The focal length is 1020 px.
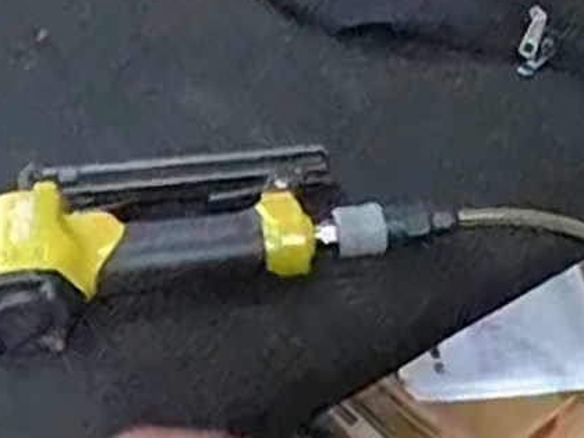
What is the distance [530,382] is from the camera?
1044 millimetres

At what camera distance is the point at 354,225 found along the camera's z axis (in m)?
0.562

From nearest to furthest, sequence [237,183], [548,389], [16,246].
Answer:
1. [16,246]
2. [237,183]
3. [548,389]

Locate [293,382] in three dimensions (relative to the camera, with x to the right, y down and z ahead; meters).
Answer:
(0.001, 0.088, 0.558)

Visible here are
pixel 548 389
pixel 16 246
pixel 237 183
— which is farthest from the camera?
pixel 548 389

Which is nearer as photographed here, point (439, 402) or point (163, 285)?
point (163, 285)

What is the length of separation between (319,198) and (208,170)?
70mm

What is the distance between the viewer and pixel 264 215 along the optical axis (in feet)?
1.820

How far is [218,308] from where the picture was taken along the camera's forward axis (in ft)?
1.790

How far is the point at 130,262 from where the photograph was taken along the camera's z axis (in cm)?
53.2

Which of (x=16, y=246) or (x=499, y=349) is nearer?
(x=16, y=246)

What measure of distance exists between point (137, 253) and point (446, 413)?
0.588 m

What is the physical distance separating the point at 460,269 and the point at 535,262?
54mm

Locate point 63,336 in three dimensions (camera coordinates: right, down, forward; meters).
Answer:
(-0.114, 0.059, 0.526)

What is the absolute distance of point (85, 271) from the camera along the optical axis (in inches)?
20.69

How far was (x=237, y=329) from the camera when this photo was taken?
0.548 m

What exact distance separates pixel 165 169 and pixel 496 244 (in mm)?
203

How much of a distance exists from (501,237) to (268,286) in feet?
0.467

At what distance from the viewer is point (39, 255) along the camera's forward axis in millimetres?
518

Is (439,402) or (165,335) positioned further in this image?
(439,402)

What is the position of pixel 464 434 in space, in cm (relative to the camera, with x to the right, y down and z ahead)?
(17.6, 21.9, 104.2)

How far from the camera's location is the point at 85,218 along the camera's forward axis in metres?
0.568

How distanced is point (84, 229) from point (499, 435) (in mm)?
618
